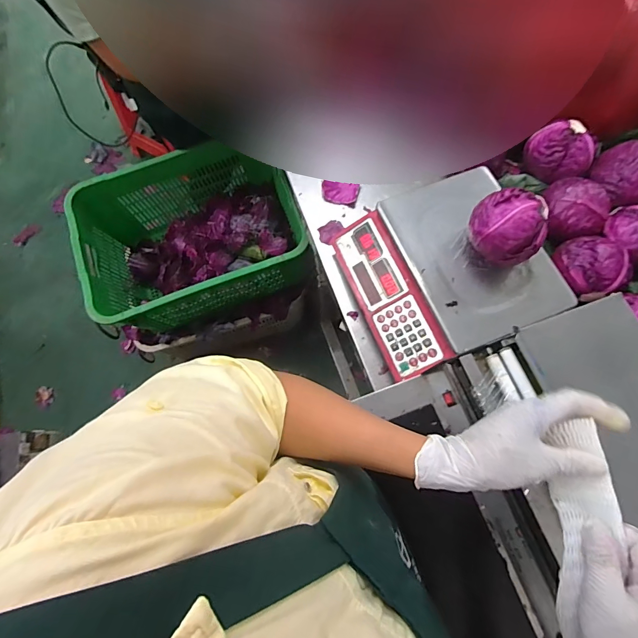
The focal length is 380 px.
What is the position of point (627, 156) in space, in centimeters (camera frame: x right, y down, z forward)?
(53.7, -28.3, 67.0)

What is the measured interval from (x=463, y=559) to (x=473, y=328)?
1.267 ft

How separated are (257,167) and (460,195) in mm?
711

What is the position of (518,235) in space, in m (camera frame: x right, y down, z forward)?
(0.276, -0.116, 0.533)

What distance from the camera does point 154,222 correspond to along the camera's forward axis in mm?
1268

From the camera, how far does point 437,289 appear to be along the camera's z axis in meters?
0.606

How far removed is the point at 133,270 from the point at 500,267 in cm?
107.9

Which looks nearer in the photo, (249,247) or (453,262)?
(453,262)

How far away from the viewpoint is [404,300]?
2.082ft

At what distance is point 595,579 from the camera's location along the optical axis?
0.985ft

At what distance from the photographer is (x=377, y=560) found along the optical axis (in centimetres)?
28.4

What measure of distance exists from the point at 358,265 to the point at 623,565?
504mm

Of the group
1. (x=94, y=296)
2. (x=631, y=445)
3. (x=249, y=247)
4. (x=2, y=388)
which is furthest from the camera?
(x=2, y=388)

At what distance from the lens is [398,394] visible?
568 mm

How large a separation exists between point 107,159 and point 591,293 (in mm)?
2153

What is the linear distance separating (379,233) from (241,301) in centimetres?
60.6

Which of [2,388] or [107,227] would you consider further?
[2,388]

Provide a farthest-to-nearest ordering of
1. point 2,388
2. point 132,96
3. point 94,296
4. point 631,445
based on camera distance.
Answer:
1. point 2,388
2. point 94,296
3. point 132,96
4. point 631,445

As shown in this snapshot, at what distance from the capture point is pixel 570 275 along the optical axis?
628 mm

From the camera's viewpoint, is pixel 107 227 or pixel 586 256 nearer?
pixel 586 256

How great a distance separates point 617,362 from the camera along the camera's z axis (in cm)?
49.1

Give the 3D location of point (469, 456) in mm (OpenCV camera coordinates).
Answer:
(124, 113, 318)

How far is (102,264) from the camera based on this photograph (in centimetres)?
111.7
